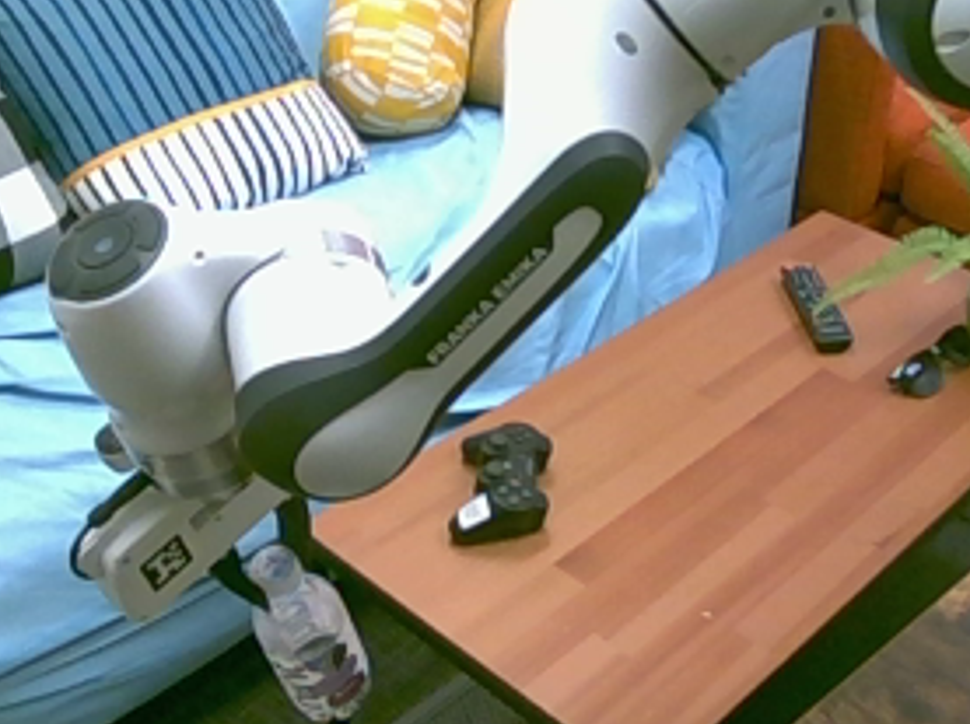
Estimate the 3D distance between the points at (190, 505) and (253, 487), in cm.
5.0
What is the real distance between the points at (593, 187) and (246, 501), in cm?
35.3
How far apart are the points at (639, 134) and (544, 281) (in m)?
0.086
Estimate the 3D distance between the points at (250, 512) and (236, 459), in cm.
8.7
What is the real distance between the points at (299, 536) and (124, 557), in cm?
15.9
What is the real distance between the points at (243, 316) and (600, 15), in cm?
24.8
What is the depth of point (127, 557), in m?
0.826
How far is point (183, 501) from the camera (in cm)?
84.1
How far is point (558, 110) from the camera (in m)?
0.670
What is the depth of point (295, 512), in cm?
94.7
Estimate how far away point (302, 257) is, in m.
0.749
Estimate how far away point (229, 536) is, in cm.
89.1
